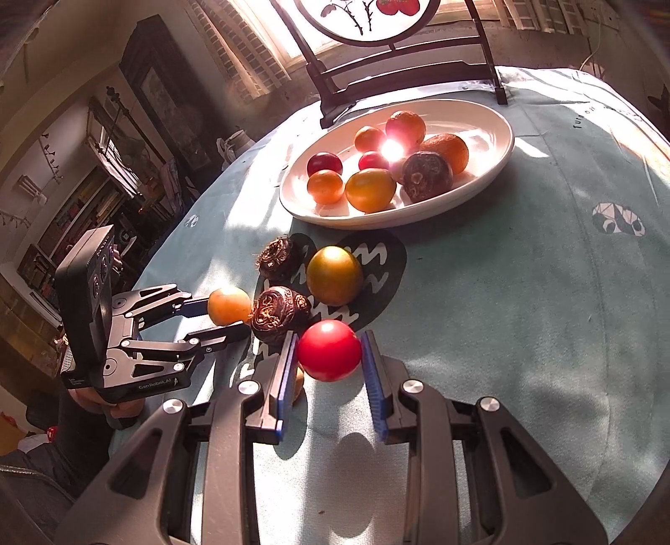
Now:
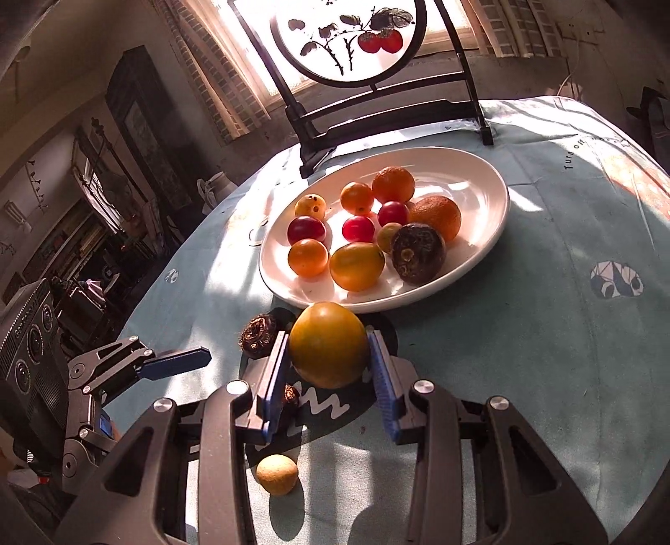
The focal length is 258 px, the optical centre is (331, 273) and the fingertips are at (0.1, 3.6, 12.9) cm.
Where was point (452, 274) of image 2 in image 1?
[458, 193]
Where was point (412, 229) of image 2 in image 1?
[421, 156]
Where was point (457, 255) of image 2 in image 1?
[464, 183]
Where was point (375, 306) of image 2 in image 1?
[387, 219]
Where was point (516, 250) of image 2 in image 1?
[521, 187]
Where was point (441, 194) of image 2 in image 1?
[450, 133]
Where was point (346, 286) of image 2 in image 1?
[361, 207]
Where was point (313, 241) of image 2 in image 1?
[330, 171]
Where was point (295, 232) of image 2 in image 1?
[314, 167]
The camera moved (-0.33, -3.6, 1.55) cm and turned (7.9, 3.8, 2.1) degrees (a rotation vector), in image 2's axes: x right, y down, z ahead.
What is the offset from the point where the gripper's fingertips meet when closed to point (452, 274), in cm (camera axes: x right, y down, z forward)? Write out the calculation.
In image 1: (458, 193)
Lens distortion: too large to triangulate
Estimated depth ≈ 14.4 cm
Right of the camera ≈ 7.3 cm
Down from the camera ≈ 0.1 cm
From the fingertips = (right, down, depth) - fingertips = (7.3, 0.1, 14.4) - (0.1, 3.6, 12.9) = (7.2, -3.5, 1.5) cm
Is that point where the fingertips would close? no
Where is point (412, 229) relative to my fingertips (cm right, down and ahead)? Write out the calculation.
In image 1: (421, 156)
Lens distortion: too large to triangulate
Estimated depth ≈ 17.4 cm
Right of the camera ≈ 5.7 cm
Down from the camera ≈ -3.1 cm
From the fingertips = (right, down, depth) - fingertips = (5.7, -3.1, 17.4) - (0.1, 3.6, 12.9) = (5.6, -6.7, 4.5) cm
Is that point where the fingertips would close? no
